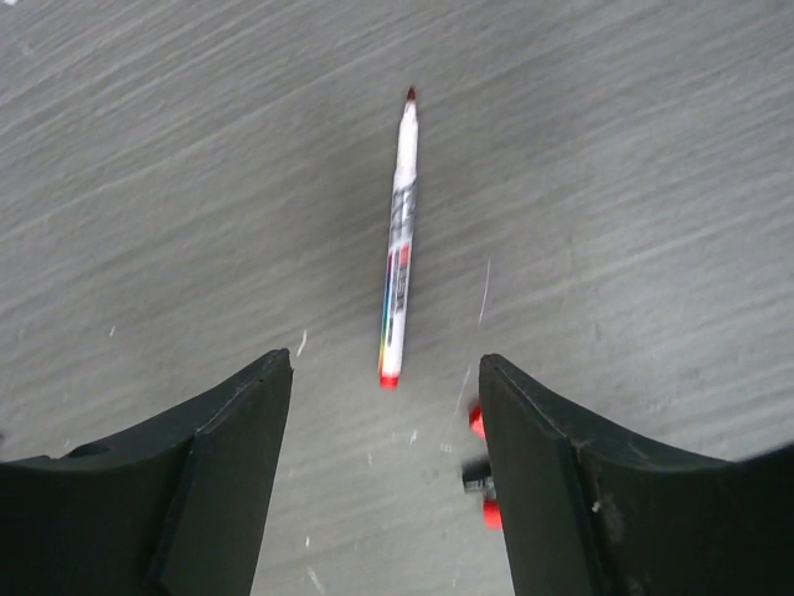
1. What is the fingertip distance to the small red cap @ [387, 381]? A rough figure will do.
About 0.08 metres
